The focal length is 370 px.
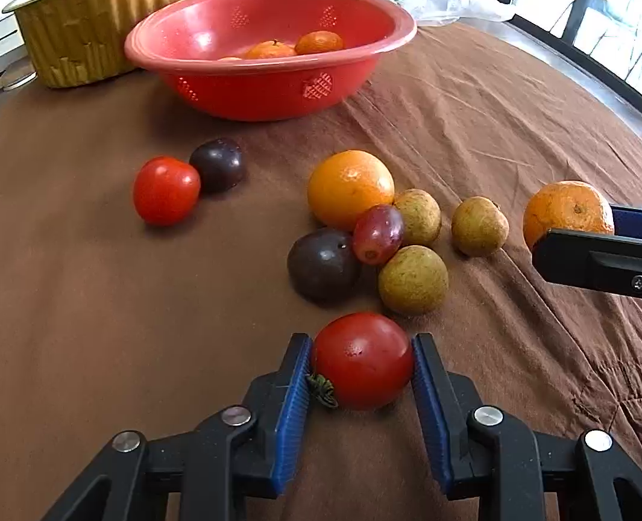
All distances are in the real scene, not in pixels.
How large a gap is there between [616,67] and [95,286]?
8.690ft

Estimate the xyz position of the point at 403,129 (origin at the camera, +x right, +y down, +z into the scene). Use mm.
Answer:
(52, -84, 225)

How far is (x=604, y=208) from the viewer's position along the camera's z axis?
0.108m

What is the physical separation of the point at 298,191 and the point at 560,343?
0.145m

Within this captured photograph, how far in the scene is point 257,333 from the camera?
13.9cm

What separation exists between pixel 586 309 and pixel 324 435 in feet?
0.445

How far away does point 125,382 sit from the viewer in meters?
0.123

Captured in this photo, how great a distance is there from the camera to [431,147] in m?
0.215

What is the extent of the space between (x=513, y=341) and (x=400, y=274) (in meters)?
0.060

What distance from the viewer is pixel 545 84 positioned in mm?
303

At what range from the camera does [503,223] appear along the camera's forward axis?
0.151 m

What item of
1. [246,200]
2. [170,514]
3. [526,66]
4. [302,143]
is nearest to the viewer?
[170,514]

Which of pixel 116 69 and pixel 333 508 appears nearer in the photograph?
pixel 333 508

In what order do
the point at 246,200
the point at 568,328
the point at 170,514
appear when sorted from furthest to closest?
1. the point at 246,200
2. the point at 568,328
3. the point at 170,514

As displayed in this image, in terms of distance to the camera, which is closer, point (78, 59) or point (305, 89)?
point (305, 89)

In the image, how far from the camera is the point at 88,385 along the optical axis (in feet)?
0.395

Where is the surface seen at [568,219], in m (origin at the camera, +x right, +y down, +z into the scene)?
(0.086, -0.014, 0.109)

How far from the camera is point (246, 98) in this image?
0.616ft

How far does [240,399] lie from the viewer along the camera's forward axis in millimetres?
123

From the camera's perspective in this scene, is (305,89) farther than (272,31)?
No

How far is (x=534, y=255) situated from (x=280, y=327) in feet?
0.317

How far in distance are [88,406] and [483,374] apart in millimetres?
154

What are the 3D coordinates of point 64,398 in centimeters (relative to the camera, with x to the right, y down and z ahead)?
(-10.5, 5.5, 11.6)
